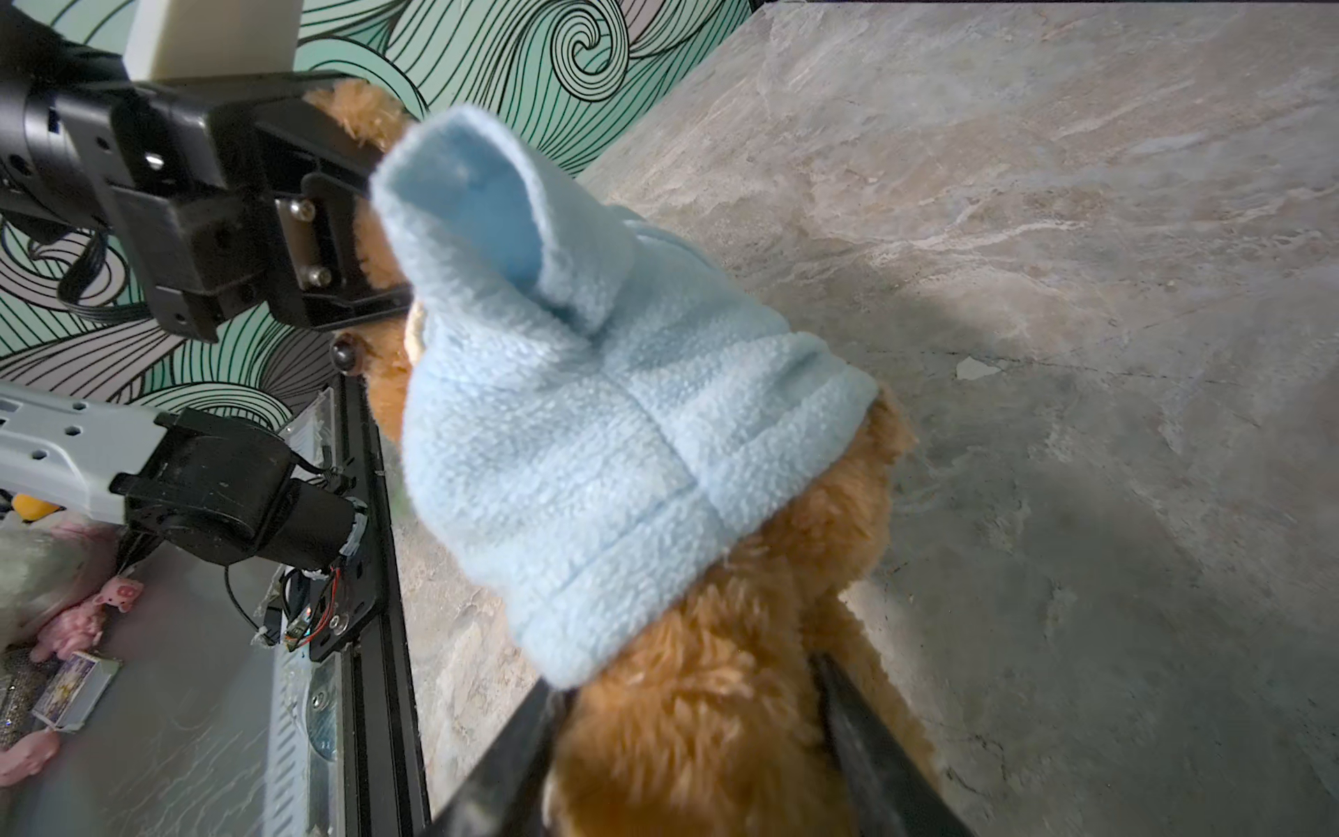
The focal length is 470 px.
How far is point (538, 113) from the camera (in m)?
0.622
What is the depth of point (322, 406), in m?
0.612
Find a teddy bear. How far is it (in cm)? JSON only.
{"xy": [690, 748], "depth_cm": 6.9}
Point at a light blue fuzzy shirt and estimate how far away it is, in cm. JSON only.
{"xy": [625, 411], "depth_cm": 8.3}
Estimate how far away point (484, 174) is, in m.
0.080
